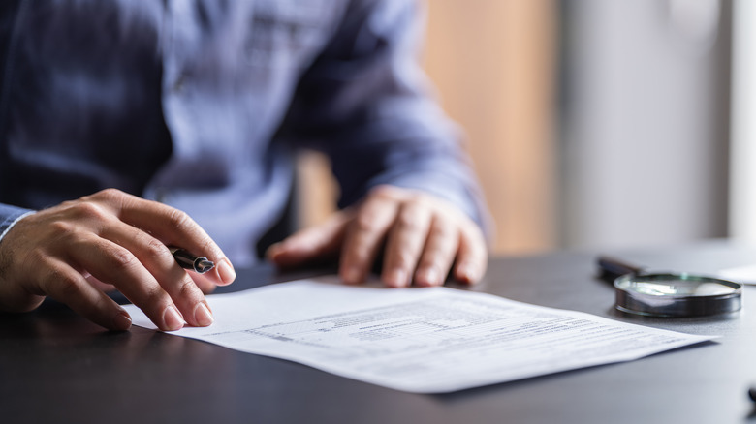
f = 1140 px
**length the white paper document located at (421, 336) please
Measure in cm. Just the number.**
31.3

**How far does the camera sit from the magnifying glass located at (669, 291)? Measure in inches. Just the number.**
26.9

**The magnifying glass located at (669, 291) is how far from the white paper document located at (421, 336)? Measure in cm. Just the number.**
17.0

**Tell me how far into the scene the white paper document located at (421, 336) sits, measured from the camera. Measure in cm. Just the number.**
60.9

